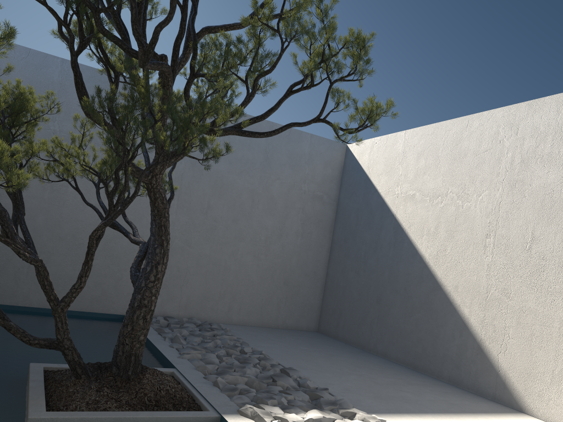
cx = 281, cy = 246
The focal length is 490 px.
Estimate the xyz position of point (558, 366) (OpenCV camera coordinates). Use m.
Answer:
(2.21, 0.95, 3.87)

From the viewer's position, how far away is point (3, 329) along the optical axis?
4.28m

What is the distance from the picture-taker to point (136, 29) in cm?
208

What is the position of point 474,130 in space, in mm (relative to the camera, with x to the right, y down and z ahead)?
(1988, -1191, 5001)

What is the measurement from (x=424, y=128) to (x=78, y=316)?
451 cm

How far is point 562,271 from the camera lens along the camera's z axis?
3961mm

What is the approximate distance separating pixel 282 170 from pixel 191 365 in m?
3.47

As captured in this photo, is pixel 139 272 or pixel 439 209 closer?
pixel 139 272

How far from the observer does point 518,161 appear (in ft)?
14.7

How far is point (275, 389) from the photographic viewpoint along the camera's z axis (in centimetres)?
351

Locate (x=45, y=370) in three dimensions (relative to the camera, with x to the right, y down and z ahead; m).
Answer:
(-1.58, 0.83, 3.25)

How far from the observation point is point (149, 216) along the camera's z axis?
586cm

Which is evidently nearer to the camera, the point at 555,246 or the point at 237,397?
the point at 237,397

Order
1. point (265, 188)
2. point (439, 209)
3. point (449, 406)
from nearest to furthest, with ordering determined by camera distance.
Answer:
point (449, 406) → point (439, 209) → point (265, 188)

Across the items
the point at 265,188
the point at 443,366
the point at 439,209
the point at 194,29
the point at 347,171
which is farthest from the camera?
the point at 347,171

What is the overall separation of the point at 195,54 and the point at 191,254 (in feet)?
12.5

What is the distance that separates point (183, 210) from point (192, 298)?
3.65ft

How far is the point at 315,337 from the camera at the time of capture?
6.41m

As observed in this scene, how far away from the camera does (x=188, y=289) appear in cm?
612

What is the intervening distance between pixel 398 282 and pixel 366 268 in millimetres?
640

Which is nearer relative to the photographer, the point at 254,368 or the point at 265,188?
the point at 254,368

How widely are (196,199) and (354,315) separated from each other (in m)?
2.51

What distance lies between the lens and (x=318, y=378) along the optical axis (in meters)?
4.11
